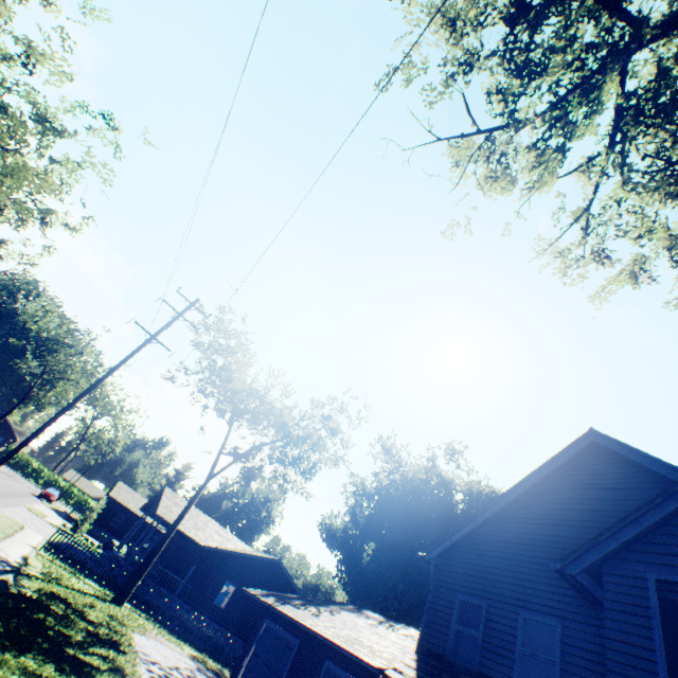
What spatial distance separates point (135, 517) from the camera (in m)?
47.3

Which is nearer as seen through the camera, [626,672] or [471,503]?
[626,672]

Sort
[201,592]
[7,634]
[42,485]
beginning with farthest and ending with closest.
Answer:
[42,485] → [201,592] → [7,634]

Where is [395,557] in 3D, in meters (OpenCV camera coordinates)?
(6.14, 23.70, 36.72)

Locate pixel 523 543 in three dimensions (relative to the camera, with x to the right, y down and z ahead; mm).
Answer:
(5521, 6122, 10125)

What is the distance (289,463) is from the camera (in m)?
22.3

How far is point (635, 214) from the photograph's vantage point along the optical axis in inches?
409

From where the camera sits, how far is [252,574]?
27703mm

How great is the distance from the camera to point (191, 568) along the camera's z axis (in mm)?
28125

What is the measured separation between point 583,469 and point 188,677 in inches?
681

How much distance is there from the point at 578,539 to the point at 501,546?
7.37 feet

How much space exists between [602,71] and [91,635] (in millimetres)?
21028

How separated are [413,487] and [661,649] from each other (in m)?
36.2

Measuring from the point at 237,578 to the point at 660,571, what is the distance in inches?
1135

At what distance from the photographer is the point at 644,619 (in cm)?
642

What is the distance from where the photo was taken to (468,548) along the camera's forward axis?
11.3 meters

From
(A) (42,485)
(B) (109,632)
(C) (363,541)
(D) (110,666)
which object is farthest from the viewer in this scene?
(A) (42,485)

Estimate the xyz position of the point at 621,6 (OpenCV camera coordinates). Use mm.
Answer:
(5387, -6337, 6469)

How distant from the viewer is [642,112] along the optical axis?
659cm

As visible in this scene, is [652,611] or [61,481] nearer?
[652,611]

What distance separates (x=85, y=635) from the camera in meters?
11.0

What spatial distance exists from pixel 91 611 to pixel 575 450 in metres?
19.1

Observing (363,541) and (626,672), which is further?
(363,541)
